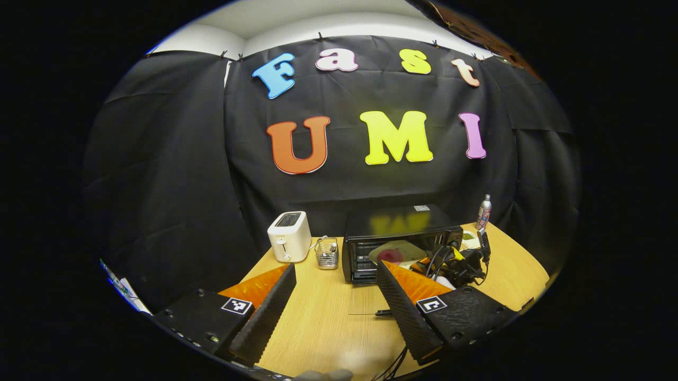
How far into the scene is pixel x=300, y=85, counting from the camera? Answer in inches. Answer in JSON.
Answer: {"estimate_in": 25.8}
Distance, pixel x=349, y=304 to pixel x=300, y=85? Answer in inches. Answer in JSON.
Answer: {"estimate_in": 39.4}
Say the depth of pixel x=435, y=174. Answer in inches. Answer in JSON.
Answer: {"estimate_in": 27.7}
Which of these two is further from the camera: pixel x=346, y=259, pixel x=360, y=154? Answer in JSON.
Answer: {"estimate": "pixel x=360, y=154"}
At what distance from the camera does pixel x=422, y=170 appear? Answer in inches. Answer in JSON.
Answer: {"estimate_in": 27.9}
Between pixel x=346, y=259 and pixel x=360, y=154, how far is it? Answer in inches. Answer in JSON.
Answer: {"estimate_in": 20.0}
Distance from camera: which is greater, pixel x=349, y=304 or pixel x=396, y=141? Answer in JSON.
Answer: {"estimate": "pixel x=396, y=141"}
